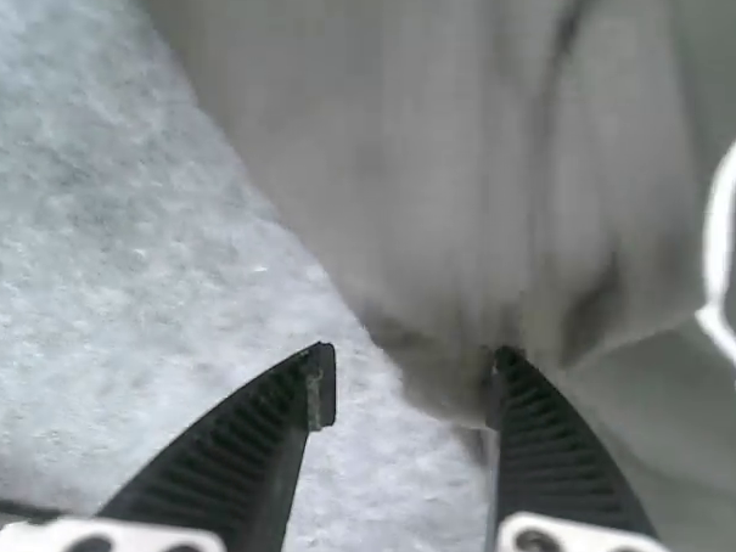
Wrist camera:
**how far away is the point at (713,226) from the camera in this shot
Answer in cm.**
I'd say 13.6 cm.

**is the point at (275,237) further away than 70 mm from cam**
yes

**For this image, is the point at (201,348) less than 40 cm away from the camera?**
yes

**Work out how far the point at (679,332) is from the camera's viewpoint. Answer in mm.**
Its depth is about 151 mm.

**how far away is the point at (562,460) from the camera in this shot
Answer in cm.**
Estimated at 9.2 cm.

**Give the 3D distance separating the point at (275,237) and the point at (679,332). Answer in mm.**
My estimate is 113 mm.

